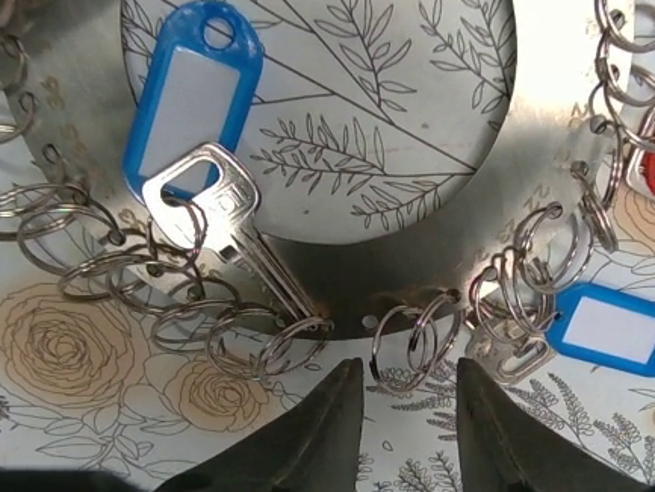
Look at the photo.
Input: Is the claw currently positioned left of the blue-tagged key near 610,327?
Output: yes
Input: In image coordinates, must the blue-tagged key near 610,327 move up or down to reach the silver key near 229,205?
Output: up
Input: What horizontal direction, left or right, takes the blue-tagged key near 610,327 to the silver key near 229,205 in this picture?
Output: left
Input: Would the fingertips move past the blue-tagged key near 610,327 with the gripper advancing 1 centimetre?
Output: no
